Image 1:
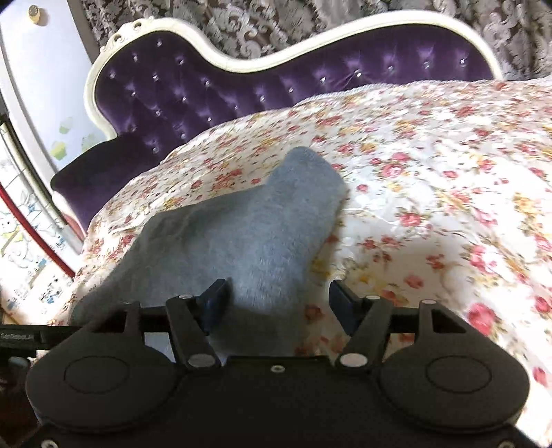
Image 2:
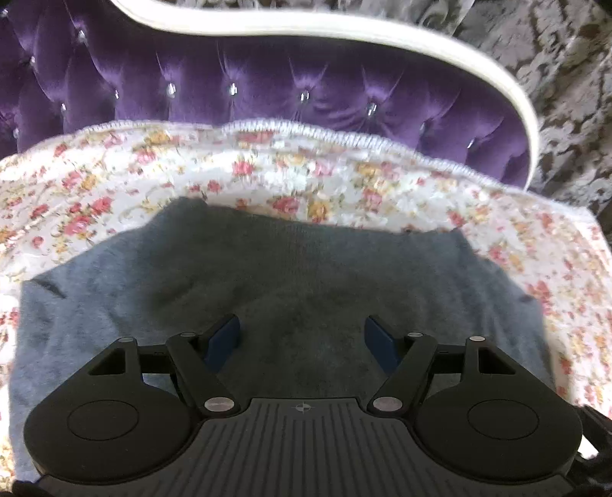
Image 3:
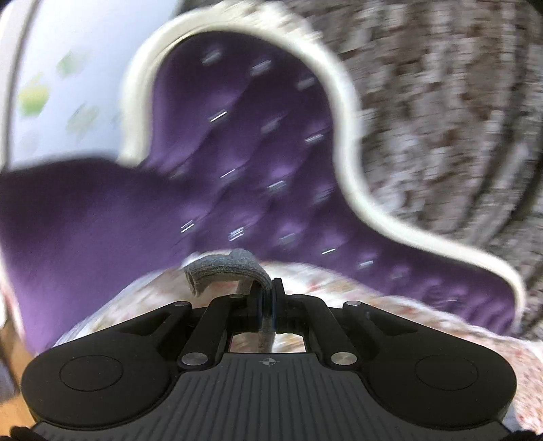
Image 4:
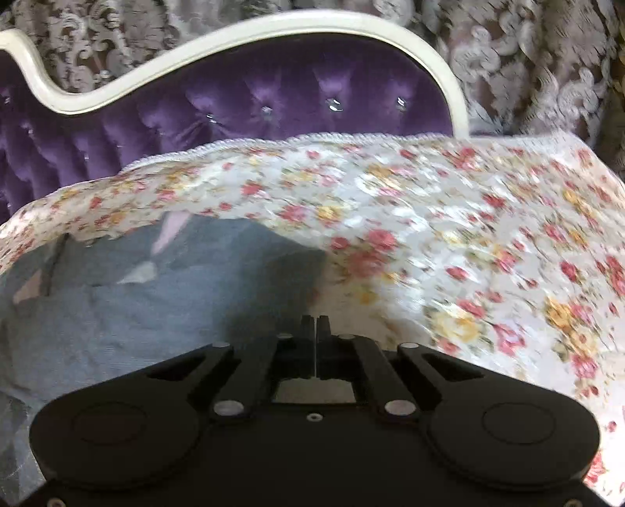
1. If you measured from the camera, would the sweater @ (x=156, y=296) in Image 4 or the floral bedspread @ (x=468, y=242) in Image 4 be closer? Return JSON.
{"result": "sweater"}
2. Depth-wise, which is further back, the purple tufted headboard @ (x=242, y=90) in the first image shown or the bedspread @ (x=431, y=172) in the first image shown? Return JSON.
{"result": "purple tufted headboard"}
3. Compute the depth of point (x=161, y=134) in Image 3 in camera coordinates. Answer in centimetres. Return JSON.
{"result_cm": 39.2}
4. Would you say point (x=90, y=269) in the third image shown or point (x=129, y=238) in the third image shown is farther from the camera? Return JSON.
{"result": "point (x=129, y=238) in the third image shown"}
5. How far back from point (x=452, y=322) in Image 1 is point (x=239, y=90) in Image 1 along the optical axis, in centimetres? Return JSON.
{"result_cm": 63.9}
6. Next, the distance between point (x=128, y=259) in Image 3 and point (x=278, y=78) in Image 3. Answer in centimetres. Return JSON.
{"result_cm": 42.5}
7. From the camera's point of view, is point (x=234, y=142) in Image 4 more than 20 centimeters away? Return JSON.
{"result": true}
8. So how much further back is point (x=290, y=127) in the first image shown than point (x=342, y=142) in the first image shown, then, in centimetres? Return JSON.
{"result_cm": 14.4}
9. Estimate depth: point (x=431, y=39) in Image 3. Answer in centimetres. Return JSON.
{"result_cm": 36.8}
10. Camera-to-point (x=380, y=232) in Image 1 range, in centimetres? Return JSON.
{"result_cm": 20.3}
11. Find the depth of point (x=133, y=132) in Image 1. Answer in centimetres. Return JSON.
{"result_cm": 74.4}
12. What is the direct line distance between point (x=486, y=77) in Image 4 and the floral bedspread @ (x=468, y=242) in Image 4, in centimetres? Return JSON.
{"result_cm": 36.3}
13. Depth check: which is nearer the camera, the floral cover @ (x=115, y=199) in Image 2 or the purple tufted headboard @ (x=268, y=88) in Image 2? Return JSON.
{"result": "floral cover"}
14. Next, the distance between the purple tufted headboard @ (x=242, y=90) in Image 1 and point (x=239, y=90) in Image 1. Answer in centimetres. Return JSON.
{"result_cm": 0.8}
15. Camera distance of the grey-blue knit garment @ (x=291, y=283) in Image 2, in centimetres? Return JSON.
{"result_cm": 18.7}
